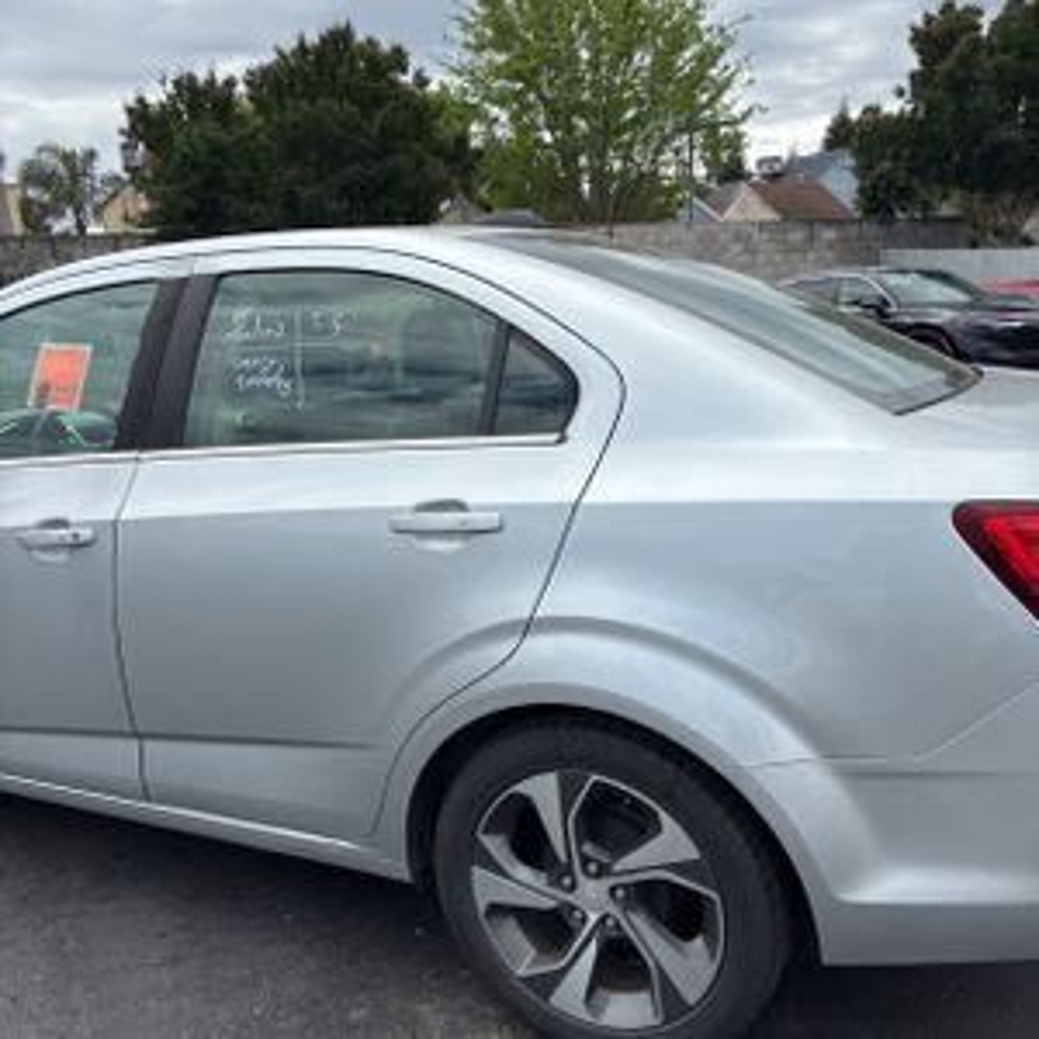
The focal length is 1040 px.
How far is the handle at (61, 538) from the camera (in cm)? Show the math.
Opposite edges: (18, 538), (96, 533)
Physical size ≈ 15.9 cm
Size in pixels = √((96 − 18)² + (538 − 533)²) = 78 px
Distance from the camera = focal length × physical size / size in pixels = 1040 × 15.9 / 78 = 212.0 cm
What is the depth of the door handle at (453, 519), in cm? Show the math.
Opposite edges: (389, 521), (502, 520)
Physical size ≈ 19.1 cm
Size in pixels = √((502 − 389)² + (521 − 520)²) = 113 px
Distance from the camera = focal length × physical size / size in pixels = 1040 × 19.1 / 113 = 175.8 cm
